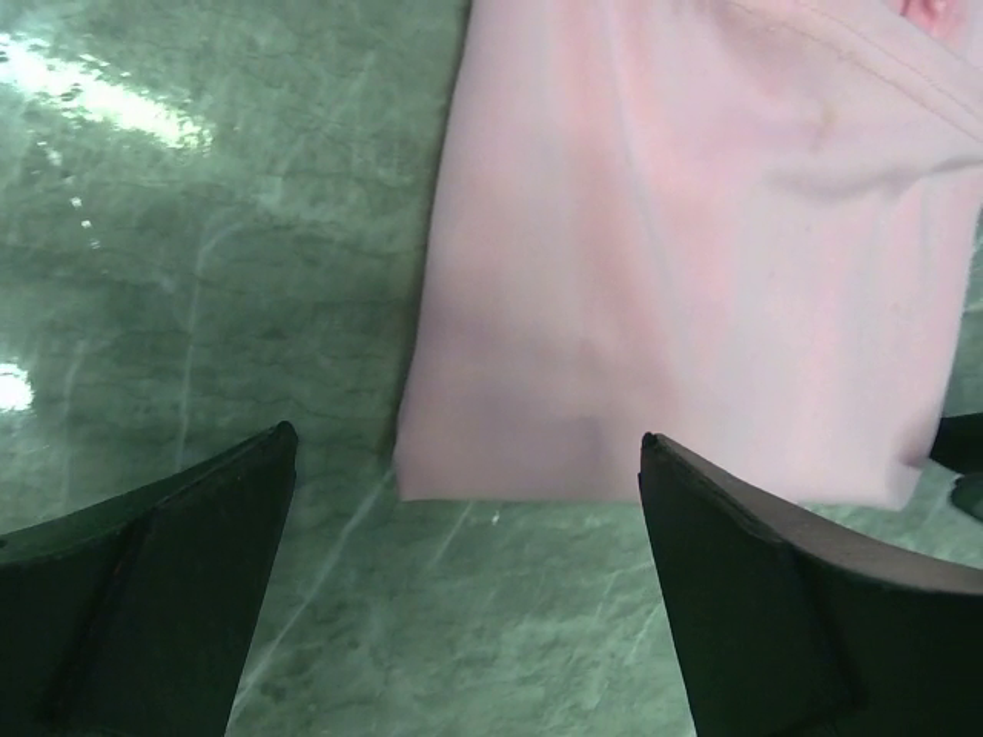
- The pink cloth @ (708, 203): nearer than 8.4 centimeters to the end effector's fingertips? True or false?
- False.
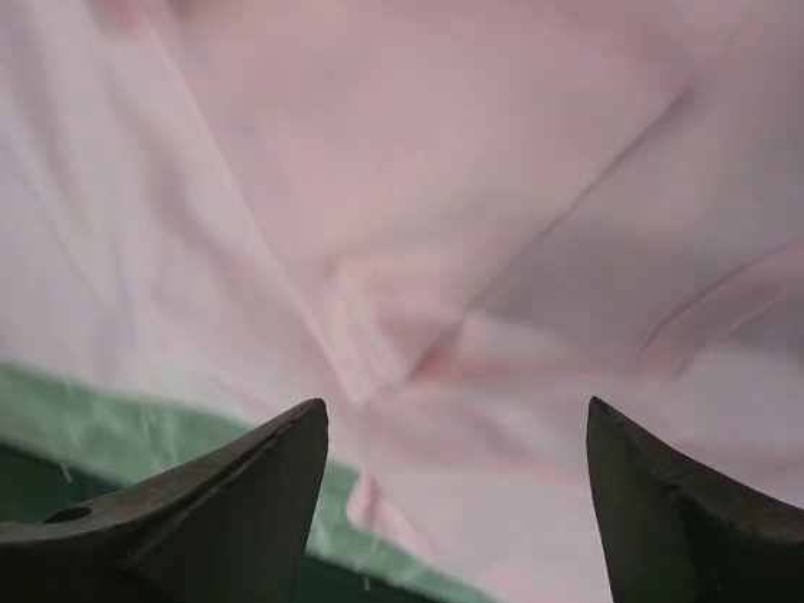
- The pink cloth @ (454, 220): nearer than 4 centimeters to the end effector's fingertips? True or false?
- False.
